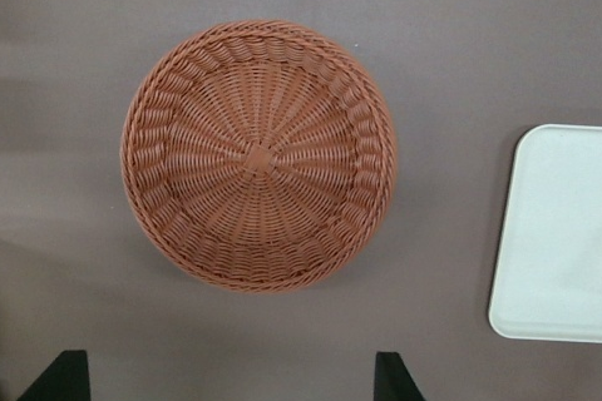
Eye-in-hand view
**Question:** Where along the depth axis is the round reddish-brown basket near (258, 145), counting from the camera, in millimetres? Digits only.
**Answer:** 552

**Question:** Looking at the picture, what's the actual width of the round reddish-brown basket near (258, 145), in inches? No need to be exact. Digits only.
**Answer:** 11

